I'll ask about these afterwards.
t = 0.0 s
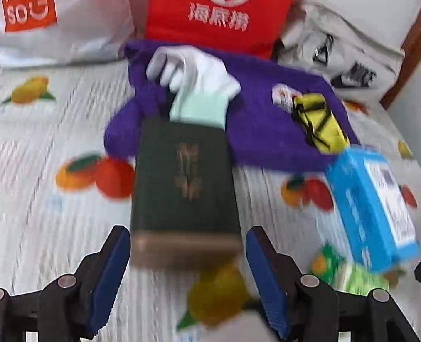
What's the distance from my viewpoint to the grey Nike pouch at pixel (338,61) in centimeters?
41.8 cm

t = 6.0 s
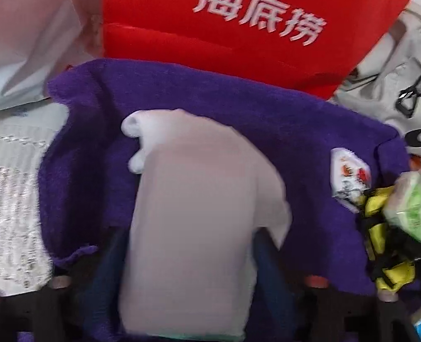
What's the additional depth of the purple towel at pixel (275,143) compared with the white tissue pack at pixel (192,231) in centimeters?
11.3 cm

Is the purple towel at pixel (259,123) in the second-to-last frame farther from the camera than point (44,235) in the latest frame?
yep

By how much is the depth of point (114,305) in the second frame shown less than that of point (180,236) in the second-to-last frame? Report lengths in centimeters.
7.2 cm

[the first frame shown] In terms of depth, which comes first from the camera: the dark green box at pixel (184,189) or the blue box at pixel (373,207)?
the dark green box

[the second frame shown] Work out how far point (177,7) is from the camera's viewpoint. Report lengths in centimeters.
14.7 cm

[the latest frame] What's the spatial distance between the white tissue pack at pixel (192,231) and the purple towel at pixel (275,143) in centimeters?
13.8 cm

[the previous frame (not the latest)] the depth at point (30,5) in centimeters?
20.3 cm

